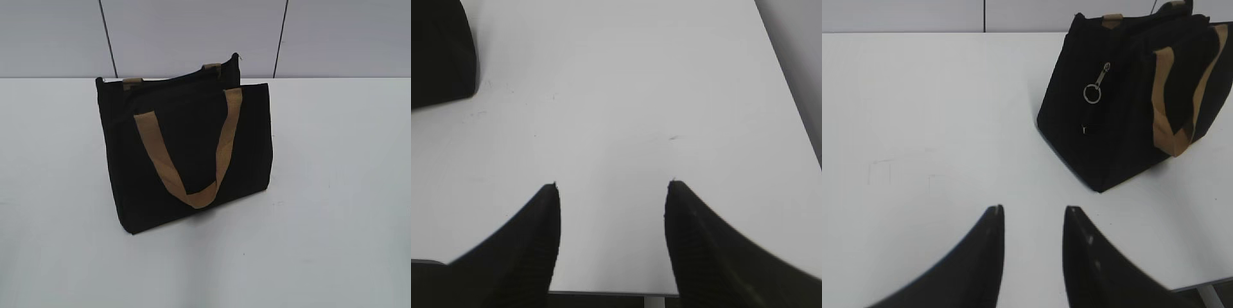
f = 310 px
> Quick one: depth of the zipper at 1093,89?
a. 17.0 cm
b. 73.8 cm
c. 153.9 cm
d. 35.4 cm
d
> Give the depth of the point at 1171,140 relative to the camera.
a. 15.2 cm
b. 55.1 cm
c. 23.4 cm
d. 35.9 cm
d
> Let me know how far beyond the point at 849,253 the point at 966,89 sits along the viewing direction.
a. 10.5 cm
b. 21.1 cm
b
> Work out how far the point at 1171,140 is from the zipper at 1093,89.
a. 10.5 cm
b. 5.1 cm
a
